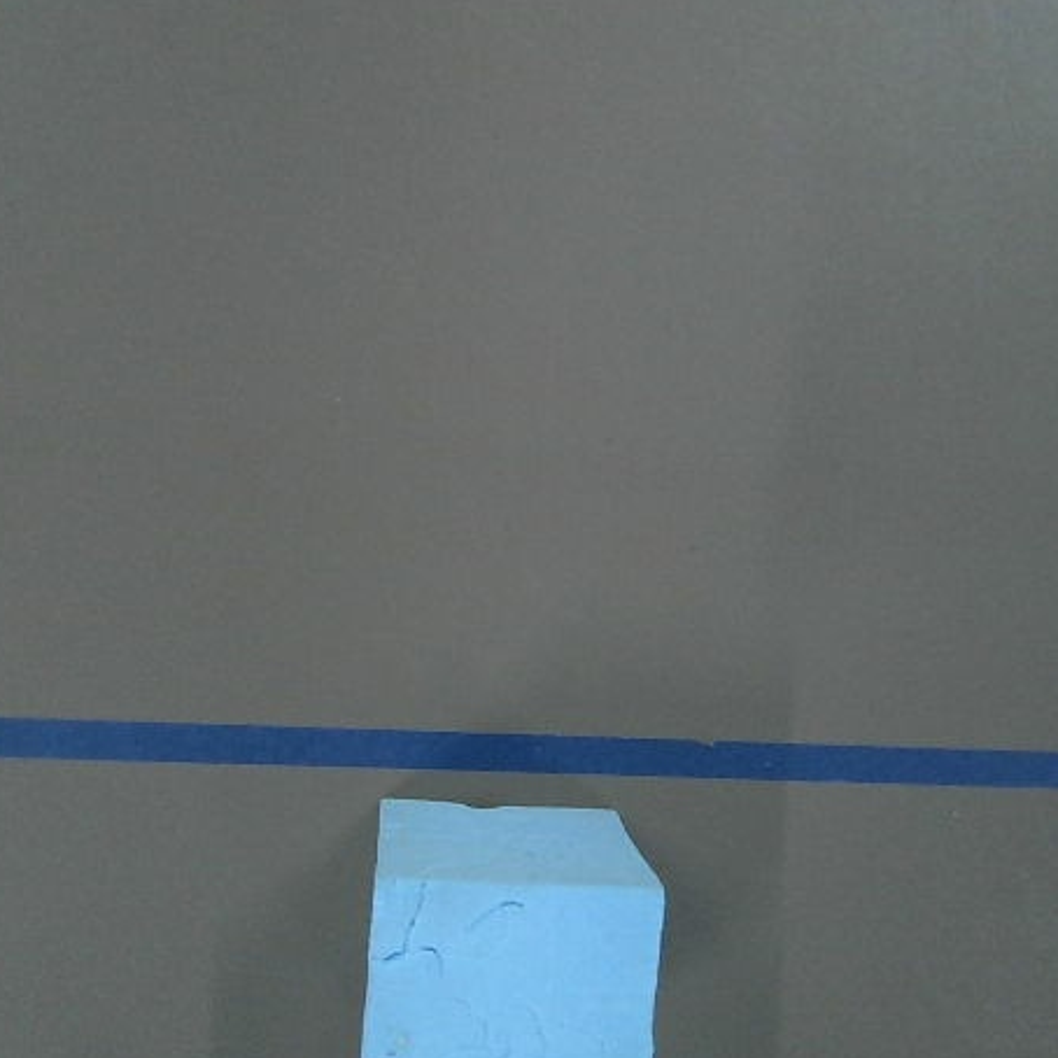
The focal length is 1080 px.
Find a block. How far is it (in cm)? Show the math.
Location: (513, 951)
Edge pixels: (369, 953), (656, 967)
Size in pixels = sqrt((656 - 369)**2 + (967 - 953)**2) = 287 px
Actual size ~ 5.9 cm
Depth = focal length * actual size / size in pixels = 1080 * 5.9 / 287 = 22.2 cm
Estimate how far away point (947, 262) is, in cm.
28.4
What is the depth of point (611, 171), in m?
0.27
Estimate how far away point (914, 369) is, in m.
0.28
